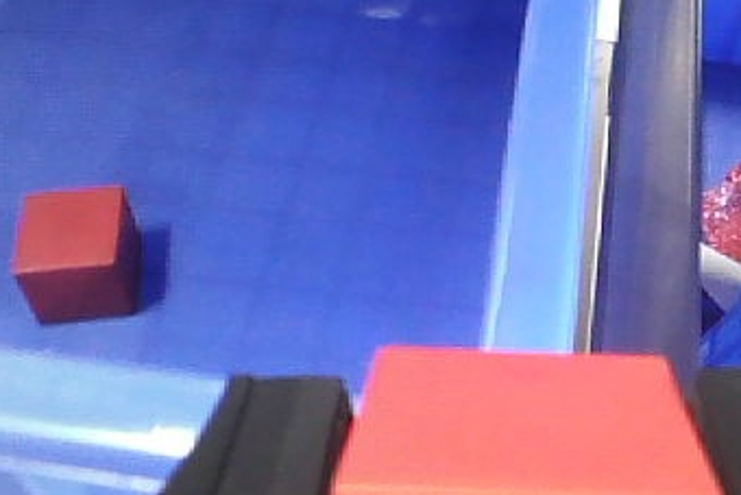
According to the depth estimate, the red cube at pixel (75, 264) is 38 cm from the camera.
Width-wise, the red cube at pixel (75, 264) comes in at 5 cm.
